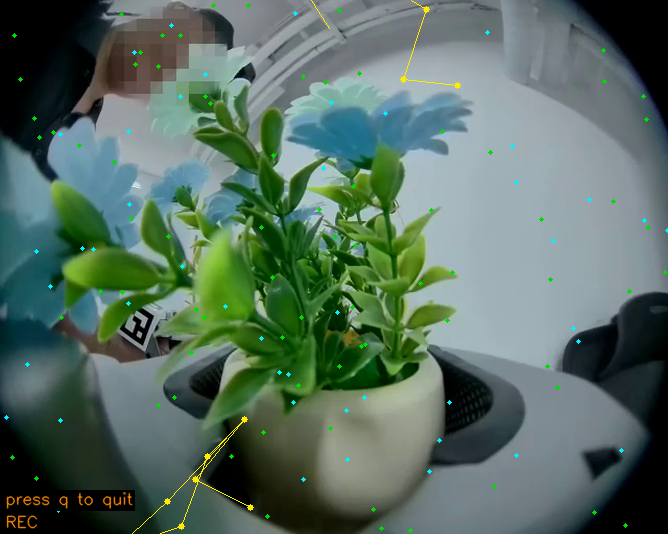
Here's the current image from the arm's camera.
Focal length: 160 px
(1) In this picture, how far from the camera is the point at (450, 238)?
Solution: roughly 36.2 cm
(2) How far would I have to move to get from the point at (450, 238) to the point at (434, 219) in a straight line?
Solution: roughly 6.9 cm
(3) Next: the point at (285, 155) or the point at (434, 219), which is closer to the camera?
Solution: the point at (434, 219)
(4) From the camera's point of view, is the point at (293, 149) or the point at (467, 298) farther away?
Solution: the point at (293, 149)
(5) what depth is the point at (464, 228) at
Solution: roughly 34.0 cm
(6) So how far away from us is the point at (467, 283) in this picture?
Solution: roughly 32.5 cm
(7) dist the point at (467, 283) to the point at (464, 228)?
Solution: roughly 14.4 cm
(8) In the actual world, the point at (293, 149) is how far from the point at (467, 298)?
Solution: roughly 111.0 cm
